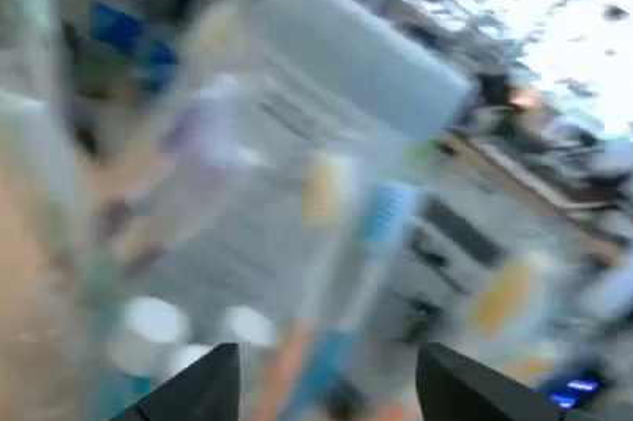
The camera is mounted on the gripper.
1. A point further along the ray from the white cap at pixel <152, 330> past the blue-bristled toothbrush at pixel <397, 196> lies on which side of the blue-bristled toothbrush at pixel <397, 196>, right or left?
right
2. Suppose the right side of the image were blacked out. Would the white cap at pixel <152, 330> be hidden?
no
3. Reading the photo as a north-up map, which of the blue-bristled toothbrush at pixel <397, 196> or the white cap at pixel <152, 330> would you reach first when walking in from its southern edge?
the white cap
